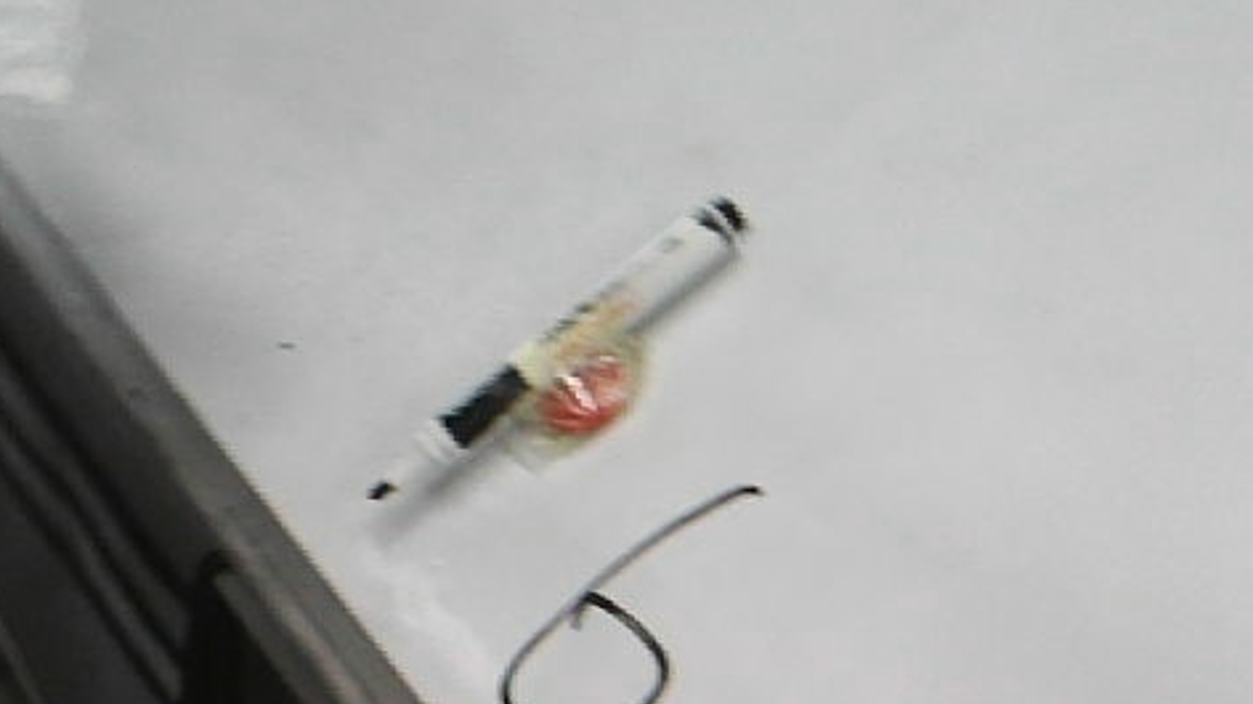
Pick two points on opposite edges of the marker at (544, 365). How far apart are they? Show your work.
Physical span: about 14.5 cm
Endpoints: (376, 499), (739, 212)
Apparent span = sqrt((739 - 376)^2 + (499 - 212)^2) = 463 px
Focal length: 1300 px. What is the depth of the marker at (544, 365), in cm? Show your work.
Depth = focal length * physical span / apparent span = 1300 * 14.5 / 463 = 40.7 cm
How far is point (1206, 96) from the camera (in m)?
0.371
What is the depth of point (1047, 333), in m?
0.365
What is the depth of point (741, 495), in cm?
38.2
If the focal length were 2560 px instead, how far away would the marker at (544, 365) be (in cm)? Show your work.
Depth = focal length * physical span / apparent span = 2560 * 14.5 / 463 = 80.2 cm
